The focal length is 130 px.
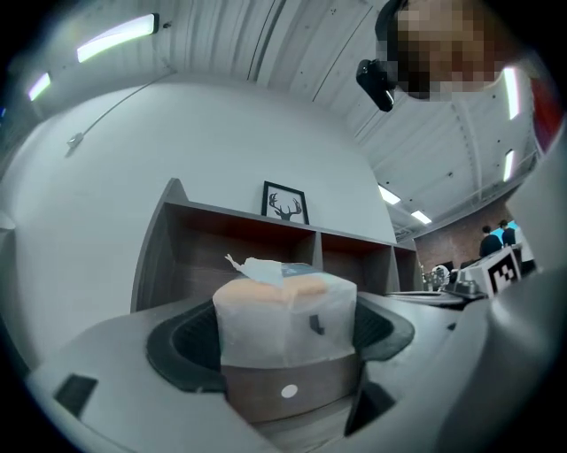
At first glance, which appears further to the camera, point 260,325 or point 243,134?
point 243,134

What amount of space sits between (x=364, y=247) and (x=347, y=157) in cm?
68.7

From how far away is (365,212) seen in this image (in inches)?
23.96

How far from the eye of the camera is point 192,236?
296 mm

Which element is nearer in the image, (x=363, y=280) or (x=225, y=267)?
(x=225, y=267)

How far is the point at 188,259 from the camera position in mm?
278

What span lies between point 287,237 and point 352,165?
748mm

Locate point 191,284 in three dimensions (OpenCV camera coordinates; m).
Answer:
(-0.216, 0.137, 0.261)

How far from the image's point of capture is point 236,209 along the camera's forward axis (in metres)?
0.377

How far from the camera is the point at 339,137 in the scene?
0.906 m

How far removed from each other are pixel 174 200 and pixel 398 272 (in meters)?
0.846

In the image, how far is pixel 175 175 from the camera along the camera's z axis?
346mm

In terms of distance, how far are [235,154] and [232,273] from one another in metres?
0.427

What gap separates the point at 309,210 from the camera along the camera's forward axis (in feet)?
1.563

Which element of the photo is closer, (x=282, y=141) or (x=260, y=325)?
(x=260, y=325)

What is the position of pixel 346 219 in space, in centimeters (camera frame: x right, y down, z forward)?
(26.3, -2.6, 53.3)

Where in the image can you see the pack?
(284, 304)

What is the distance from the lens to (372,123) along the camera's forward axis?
1244 millimetres
